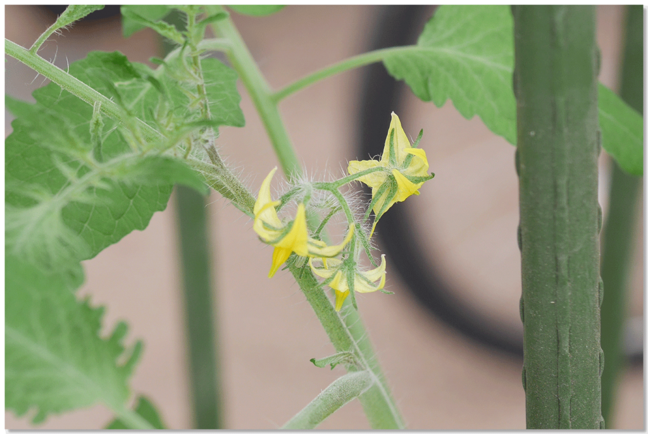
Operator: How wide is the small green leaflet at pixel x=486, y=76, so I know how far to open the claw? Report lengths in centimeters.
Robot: 3.4 cm.
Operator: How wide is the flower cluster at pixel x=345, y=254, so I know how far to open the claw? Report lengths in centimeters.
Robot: 4.1 cm.
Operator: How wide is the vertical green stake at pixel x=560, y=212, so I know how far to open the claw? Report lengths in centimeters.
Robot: 1.7 cm.
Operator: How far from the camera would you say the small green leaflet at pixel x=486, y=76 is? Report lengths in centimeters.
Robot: 23.7 cm.
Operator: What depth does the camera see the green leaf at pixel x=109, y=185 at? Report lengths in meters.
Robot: 0.181 m.
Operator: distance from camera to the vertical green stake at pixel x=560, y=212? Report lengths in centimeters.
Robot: 17.7 cm.
